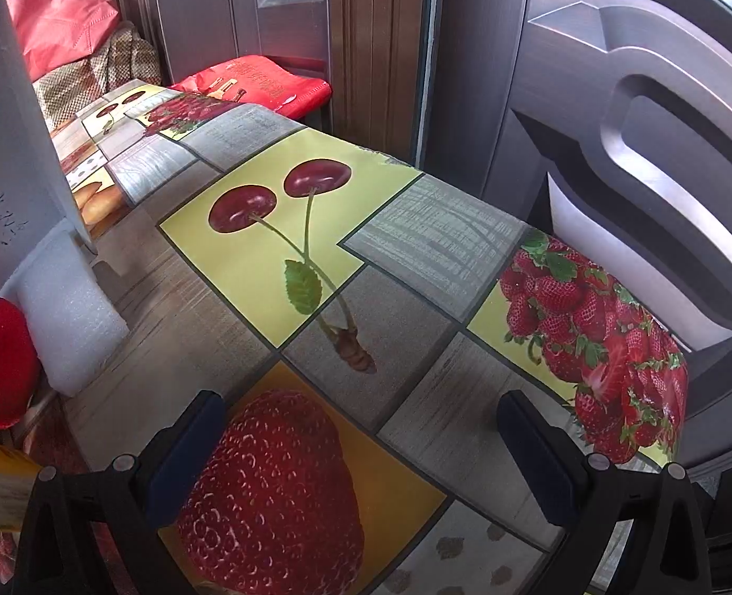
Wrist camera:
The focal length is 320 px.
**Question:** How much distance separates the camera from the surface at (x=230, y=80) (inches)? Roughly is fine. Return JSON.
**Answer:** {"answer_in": 20}

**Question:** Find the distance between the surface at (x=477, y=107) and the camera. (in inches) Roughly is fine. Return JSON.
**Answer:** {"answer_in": 13}

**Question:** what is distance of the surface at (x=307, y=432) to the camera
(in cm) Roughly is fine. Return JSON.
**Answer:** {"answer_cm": 10}

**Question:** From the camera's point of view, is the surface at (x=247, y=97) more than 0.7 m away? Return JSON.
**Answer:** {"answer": false}

